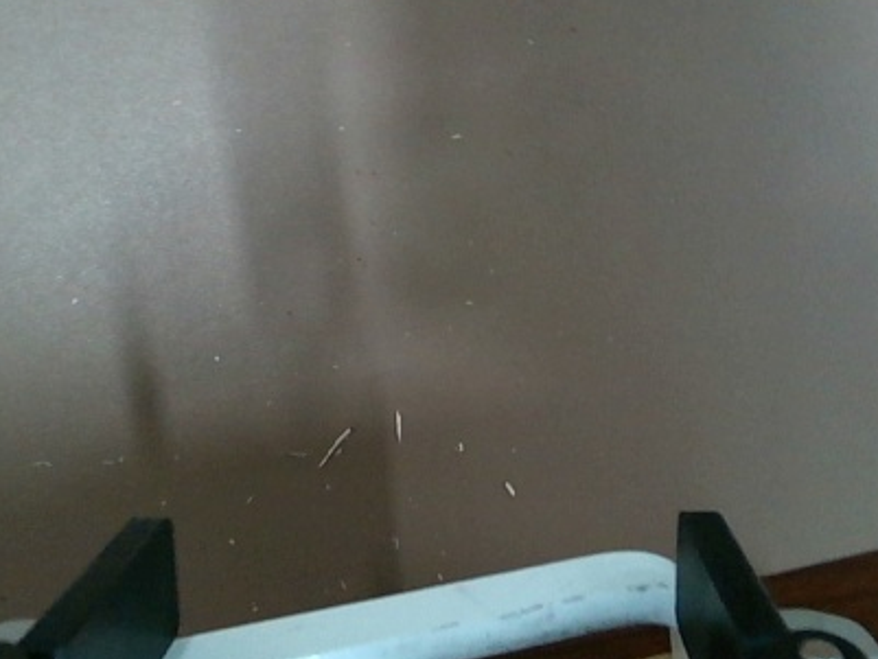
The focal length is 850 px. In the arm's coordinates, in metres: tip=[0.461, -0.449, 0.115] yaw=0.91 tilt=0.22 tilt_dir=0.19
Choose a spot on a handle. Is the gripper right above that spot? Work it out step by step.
Handle: at (428, 629)
Going straight down, the gripper lands at: (426, 547)
Gap right in the picture: about -0.002 m
Gap up in the picture: about -0.005 m
Picture right, in the arm's axes = (cos(yaw), sin(yaw)) = (cos(0.91), sin(0.91)) = (0.614, 0.790)
Picture up, in the arm's axes = (-sin(yaw), cos(yaw)) = (-0.790, 0.614)
Move = gap right * picture right + gap up * picture up = -0.002 * (0.614, 0.790) + (-0.005) * (-0.790, 0.614) = (0.003, -0.005) m
New position = tip + move = (0.461, -0.449) + (0.003, -0.005) = (0.464, -0.454) m
Length of the move = sqrt(0.003^2 + (-0.005)^2) = 0.006 m
Lined up (within 0.02 m)? 0.006 < 0.02, so yes
